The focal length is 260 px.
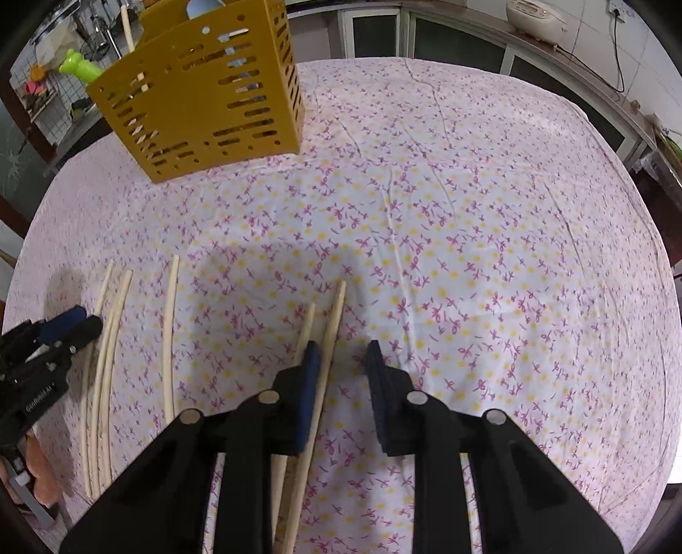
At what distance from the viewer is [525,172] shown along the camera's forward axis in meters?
0.17

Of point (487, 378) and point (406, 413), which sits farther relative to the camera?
point (487, 378)

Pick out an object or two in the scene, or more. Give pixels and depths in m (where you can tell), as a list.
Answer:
- chopstick (335,323): 0.136 m
- rice cooker (537,19)

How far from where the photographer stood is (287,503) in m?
0.10

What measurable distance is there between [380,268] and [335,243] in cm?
3.1

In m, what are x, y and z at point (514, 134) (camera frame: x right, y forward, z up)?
(0.172, 0.191, 0.142)

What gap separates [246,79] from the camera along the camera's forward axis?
0.13 m

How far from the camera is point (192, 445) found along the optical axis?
0.05m

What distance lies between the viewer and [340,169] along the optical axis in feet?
0.59

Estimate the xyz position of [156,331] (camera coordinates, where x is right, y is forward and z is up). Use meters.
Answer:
(-0.121, 0.140, -0.035)

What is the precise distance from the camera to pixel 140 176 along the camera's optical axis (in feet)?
0.67

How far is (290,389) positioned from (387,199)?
0.426ft

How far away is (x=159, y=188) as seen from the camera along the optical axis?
0.20 metres

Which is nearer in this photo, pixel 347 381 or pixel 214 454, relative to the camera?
pixel 214 454

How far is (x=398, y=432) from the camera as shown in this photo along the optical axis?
0.214ft

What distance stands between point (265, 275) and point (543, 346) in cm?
17.3

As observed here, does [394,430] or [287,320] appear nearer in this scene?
[394,430]

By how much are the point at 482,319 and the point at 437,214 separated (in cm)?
7.2
